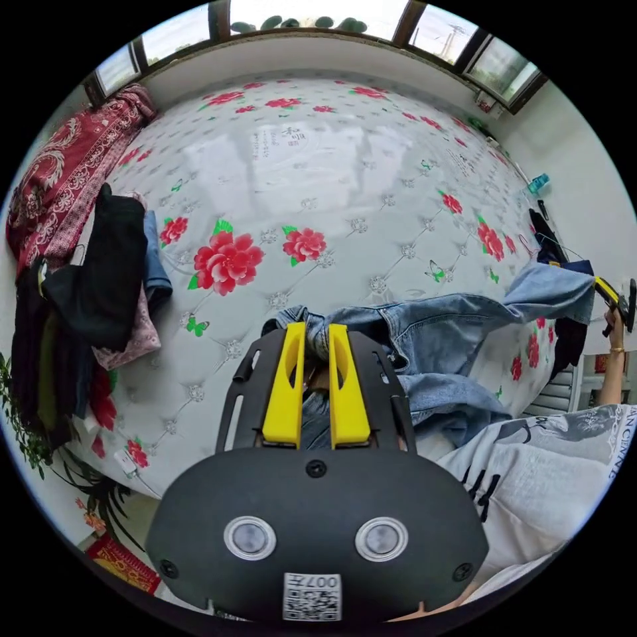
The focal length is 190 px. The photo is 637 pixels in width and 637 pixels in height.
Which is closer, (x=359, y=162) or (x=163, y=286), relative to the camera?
(x=163, y=286)

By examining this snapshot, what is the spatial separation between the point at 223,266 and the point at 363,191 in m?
0.37

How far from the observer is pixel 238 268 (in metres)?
0.34

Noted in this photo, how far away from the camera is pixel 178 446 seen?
0.28 metres

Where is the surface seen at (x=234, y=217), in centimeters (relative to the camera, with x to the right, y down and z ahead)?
(-19.3, -23.2, 35.0)

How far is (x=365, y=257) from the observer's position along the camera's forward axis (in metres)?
0.36

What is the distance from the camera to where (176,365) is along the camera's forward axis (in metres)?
0.30

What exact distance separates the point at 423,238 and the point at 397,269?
126 millimetres

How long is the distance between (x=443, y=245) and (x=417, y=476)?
20.16 inches

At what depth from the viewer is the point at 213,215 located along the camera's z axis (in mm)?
346

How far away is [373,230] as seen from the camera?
1.234 feet

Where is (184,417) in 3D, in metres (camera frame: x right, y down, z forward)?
(-0.283, 0.193, 0.292)

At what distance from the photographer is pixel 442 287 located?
1.232 ft

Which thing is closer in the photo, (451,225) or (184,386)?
(184,386)

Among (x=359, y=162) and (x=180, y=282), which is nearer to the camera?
(x=180, y=282)

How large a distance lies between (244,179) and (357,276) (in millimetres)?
378

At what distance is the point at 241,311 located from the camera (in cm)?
32.9

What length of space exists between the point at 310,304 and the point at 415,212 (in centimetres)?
36.7

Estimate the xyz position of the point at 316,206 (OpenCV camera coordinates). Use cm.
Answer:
(-1.1, -26.1, 37.1)

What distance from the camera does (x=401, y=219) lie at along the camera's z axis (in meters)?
0.39

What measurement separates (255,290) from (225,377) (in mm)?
171
